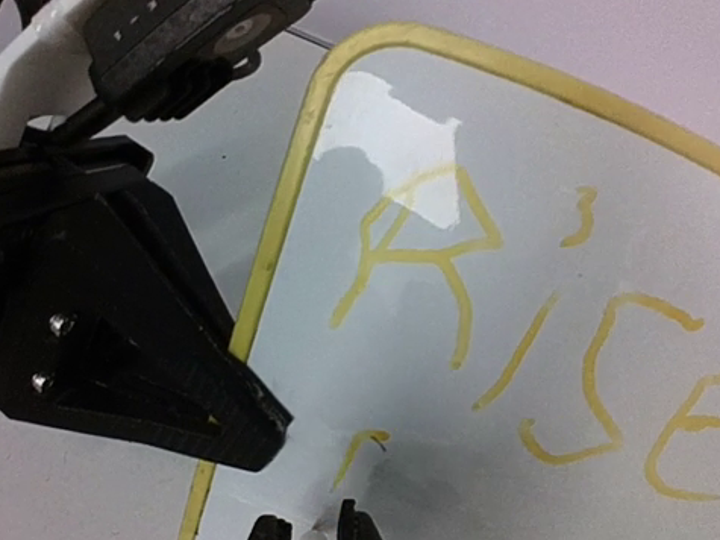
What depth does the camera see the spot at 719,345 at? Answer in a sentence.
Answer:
The distance between the lens and the spot at 719,345 is 10.0 cm.
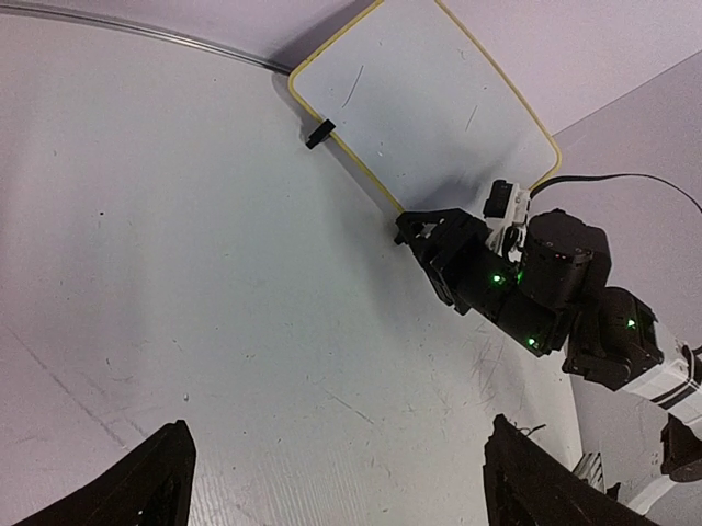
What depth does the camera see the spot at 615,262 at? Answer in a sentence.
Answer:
The distance between the lens and the spot at 615,262 is 66.2 cm.
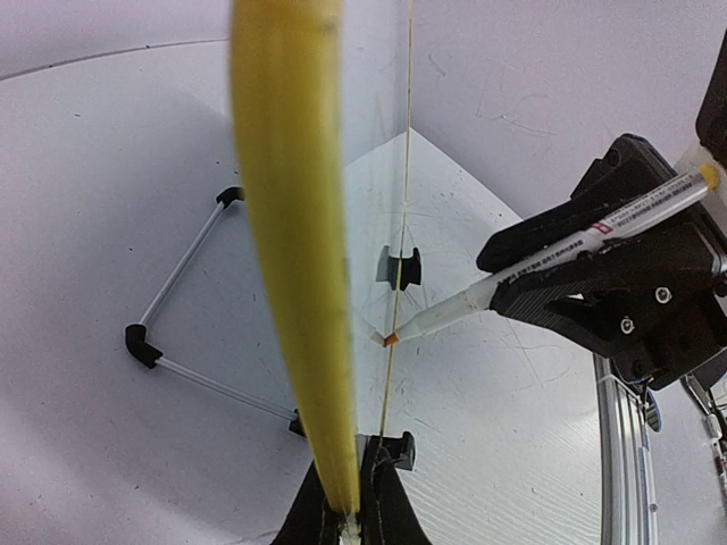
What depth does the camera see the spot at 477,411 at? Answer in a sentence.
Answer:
The distance between the lens and the spot at 477,411 is 28.4 cm.
